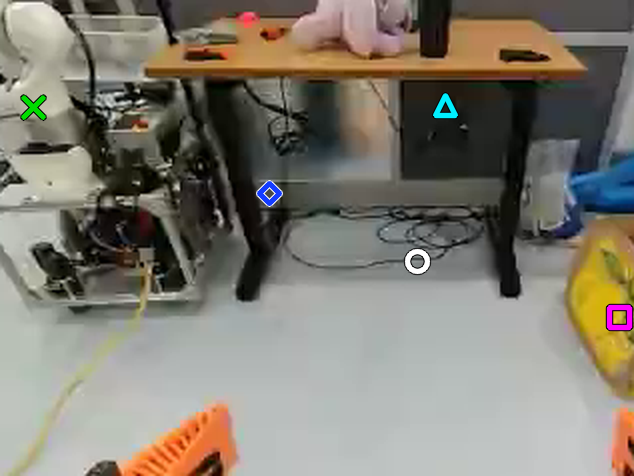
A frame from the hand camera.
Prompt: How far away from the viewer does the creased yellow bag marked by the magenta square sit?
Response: 1.1 m

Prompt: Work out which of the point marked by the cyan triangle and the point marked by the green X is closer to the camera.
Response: the point marked by the green X

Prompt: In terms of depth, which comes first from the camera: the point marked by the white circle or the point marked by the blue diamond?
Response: the point marked by the white circle

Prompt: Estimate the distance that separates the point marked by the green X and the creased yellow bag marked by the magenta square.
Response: 1.5 m

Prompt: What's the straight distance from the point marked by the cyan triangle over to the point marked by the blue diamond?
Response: 0.8 m

